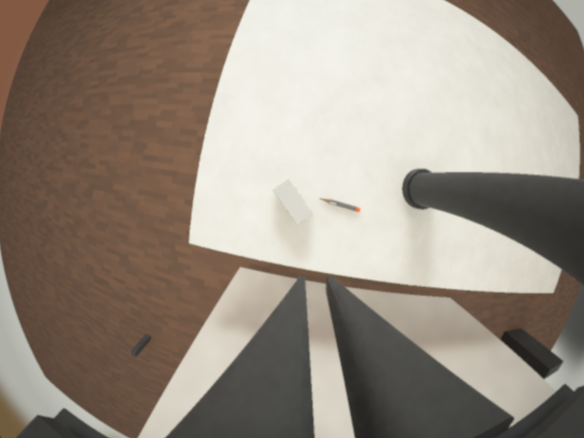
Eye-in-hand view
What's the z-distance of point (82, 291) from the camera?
137.9cm
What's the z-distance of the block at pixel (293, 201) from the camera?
41.3cm
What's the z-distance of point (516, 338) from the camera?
121.7cm
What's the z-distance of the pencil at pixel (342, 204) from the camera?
45.2cm
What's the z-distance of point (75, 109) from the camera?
112.8cm
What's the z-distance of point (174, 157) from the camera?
119.2cm
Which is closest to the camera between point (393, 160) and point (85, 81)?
point (393, 160)
